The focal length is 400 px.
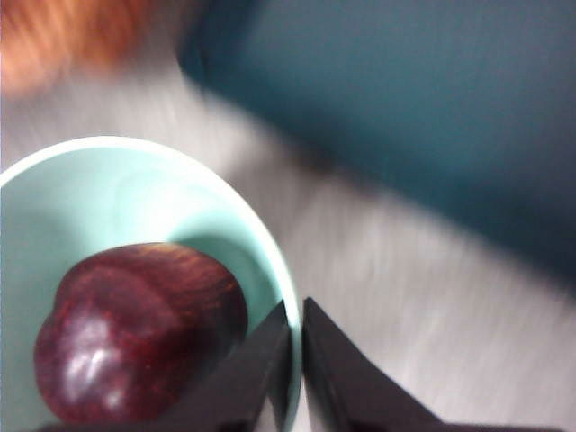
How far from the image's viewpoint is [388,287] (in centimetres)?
17.7

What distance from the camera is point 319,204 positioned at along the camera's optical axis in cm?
19.0

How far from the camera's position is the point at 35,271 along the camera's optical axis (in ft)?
0.476

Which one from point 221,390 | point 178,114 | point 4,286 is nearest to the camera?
point 221,390

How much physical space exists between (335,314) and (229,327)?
0.061 m

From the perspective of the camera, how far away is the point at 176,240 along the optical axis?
0.162 metres

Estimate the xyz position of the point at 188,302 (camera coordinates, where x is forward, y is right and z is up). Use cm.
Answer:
(12.3, -3.2, -2.7)

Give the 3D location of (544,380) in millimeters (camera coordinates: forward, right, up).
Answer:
(158, 96, -64)

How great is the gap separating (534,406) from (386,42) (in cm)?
16.5

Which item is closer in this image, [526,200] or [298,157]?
[526,200]

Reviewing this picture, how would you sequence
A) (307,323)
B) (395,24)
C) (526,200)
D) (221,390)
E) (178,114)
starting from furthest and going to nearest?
1. (178,114)
2. (395,24)
3. (526,200)
4. (307,323)
5. (221,390)

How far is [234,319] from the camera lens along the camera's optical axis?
5.51 inches

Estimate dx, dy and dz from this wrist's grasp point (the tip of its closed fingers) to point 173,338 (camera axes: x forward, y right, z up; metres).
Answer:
(-0.008, -0.035, -0.005)

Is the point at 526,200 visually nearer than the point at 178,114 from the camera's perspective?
Yes

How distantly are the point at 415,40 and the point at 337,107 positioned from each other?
4.5cm

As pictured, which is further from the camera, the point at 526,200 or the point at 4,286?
the point at 526,200

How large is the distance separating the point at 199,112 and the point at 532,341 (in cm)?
18.5

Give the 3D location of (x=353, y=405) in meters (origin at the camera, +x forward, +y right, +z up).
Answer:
(0.070, 0.010, -0.033)

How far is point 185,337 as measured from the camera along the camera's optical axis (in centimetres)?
11.8

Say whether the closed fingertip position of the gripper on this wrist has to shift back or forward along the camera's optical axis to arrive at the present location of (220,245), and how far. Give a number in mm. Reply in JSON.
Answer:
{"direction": "forward", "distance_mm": 32}

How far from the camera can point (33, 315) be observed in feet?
0.476

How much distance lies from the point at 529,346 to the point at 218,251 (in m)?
0.128

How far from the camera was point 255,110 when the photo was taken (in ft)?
0.659

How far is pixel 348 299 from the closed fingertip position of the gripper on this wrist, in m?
0.063

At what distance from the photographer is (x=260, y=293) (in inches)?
6.01

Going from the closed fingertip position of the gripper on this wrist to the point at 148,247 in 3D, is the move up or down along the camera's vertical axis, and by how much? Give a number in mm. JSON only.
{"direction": "up", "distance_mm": 19}

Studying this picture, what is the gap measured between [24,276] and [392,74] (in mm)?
169
